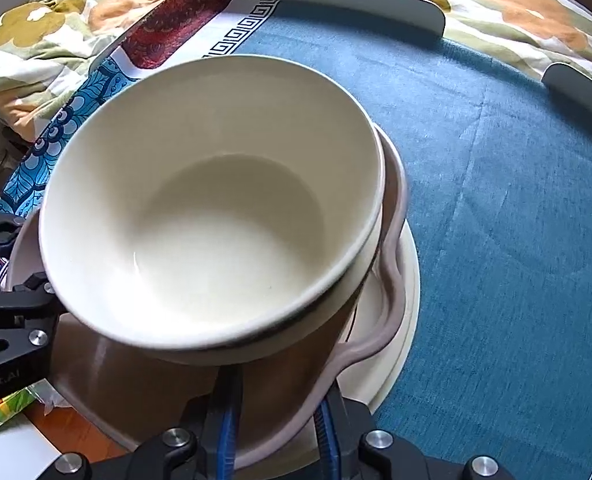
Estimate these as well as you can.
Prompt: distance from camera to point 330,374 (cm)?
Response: 9.2 cm

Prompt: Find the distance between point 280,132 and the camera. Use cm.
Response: 13.9 cm

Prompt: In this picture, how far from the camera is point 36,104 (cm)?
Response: 58.7 cm

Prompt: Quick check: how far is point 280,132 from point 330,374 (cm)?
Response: 9.5 cm

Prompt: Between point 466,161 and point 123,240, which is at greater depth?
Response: Point 466,161

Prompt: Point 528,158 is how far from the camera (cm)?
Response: 20.6 cm

